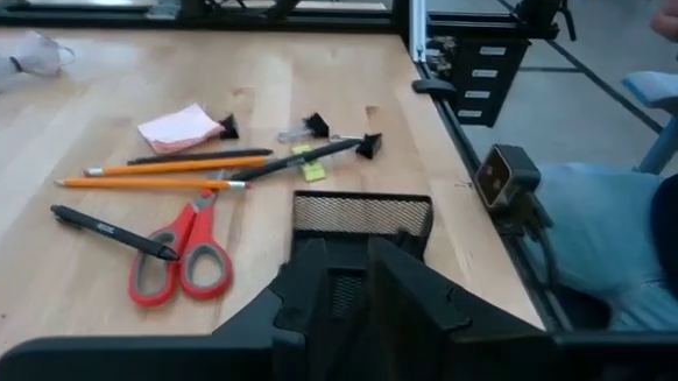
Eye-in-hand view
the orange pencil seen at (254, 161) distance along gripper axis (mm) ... 266
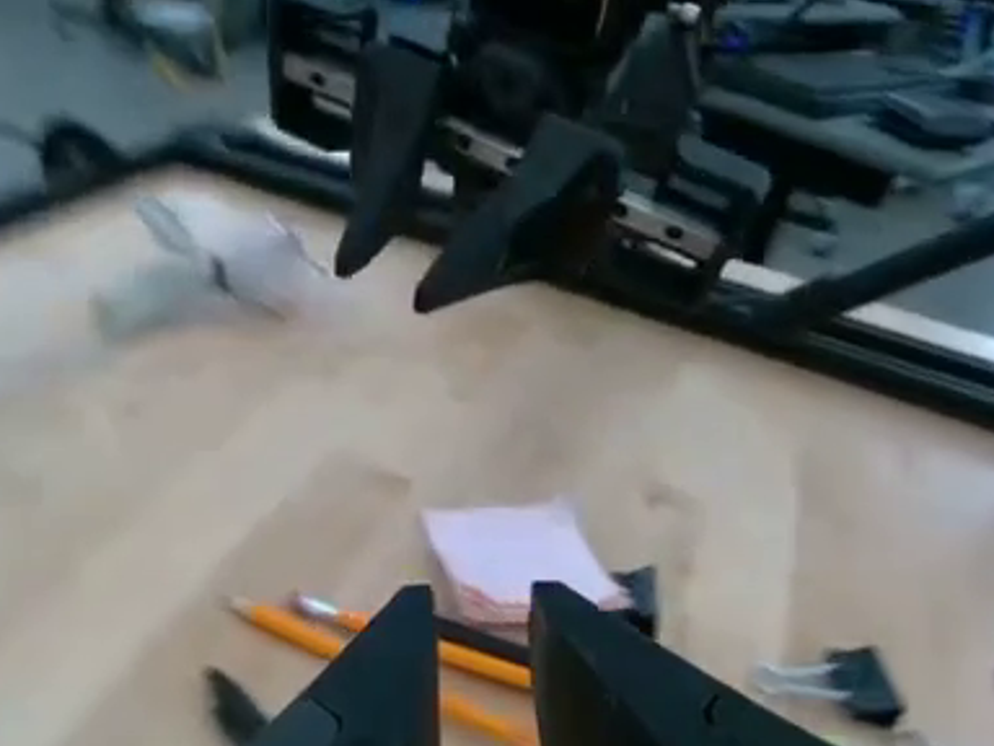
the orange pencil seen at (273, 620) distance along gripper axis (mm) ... 195
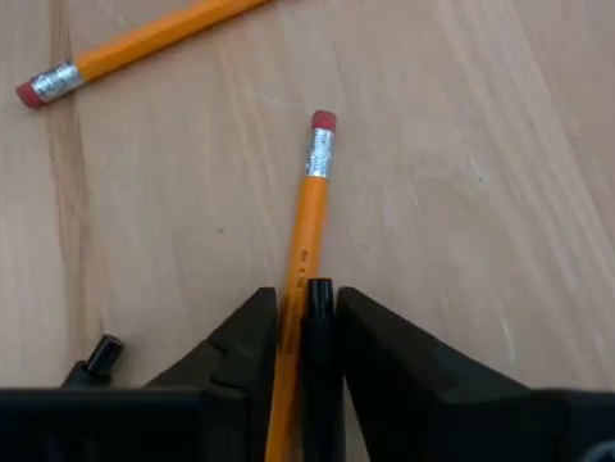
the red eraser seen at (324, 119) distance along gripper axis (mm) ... 21
